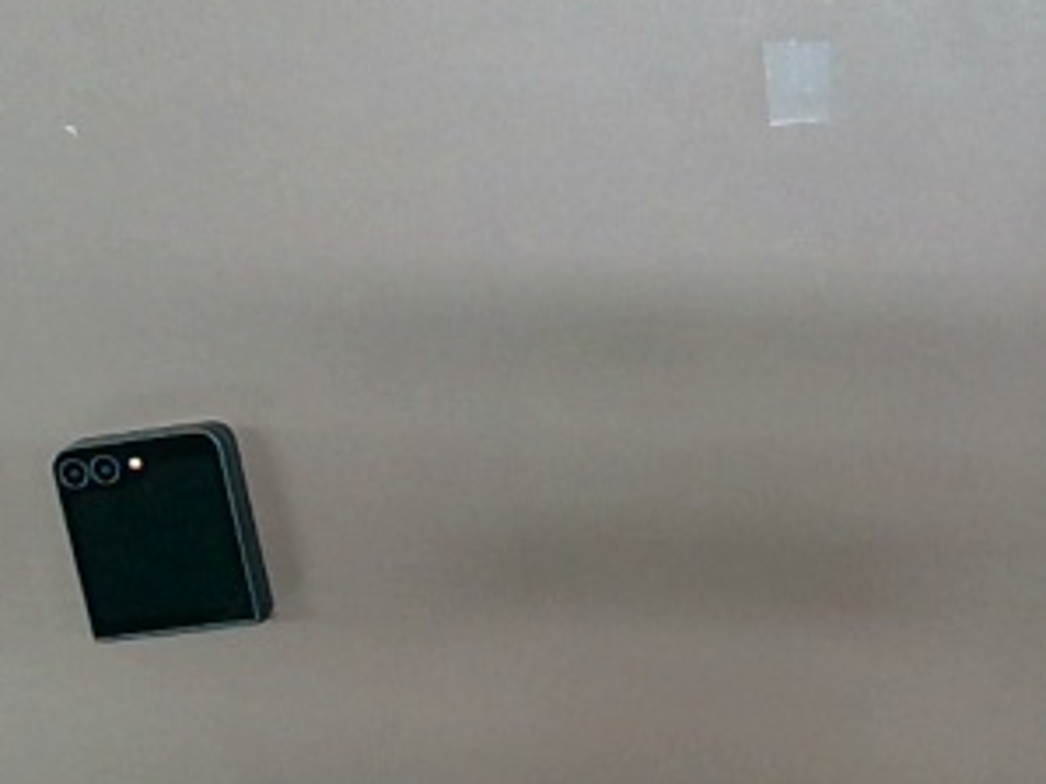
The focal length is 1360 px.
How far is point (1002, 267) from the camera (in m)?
0.507
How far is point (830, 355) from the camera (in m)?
0.519
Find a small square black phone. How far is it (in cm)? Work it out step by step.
Location: (152, 502)
Endpoints: (139, 431), (184, 632)
Apparent size = √((184 − 139)² + (632 − 431)²) = 206 px
Actual size ≈ 8.5 cm
Depth = focal length × actual size / apparent size = 1360 × 8.5 / 206 = 56.1 cm
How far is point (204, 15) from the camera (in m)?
0.505
